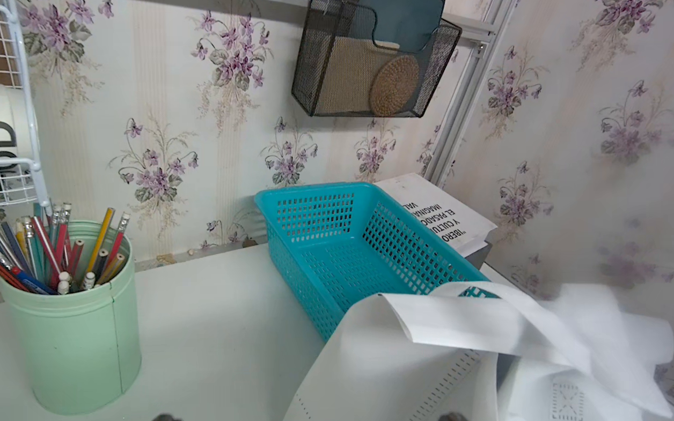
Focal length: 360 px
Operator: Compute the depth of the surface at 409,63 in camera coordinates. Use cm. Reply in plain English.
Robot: 59.8 centimetres.
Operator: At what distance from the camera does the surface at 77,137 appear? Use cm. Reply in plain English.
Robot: It's 44.2 centimetres away.
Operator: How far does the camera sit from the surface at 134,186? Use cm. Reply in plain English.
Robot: It's 51.2 centimetres away.
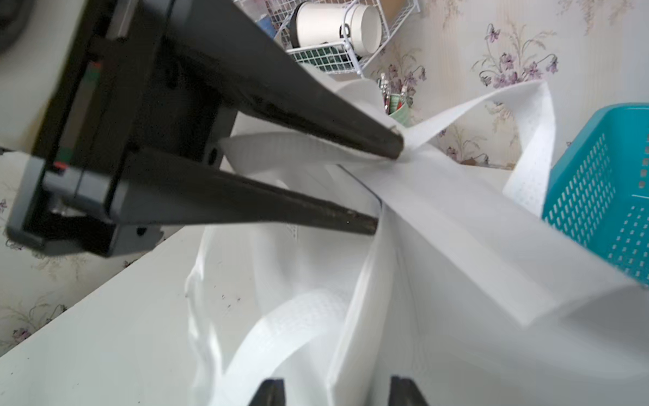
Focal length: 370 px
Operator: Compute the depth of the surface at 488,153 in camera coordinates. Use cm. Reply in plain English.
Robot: 63.8 centimetres.
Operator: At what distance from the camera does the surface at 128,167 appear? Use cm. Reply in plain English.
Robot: It's 10.1 centimetres away.
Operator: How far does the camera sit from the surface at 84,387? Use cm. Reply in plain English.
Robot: It's 47.8 centimetres away.
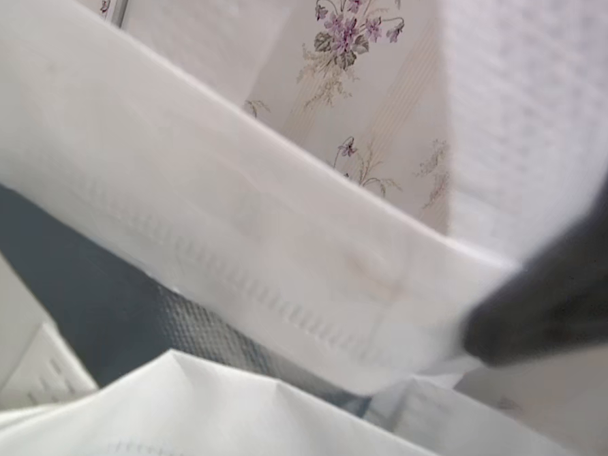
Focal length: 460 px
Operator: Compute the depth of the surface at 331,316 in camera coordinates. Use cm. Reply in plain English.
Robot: 8.6 centimetres.
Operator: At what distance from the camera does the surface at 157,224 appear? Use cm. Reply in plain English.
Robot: It's 7.2 centimetres away.
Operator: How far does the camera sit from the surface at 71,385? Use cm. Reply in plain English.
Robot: It's 8.2 centimetres away.
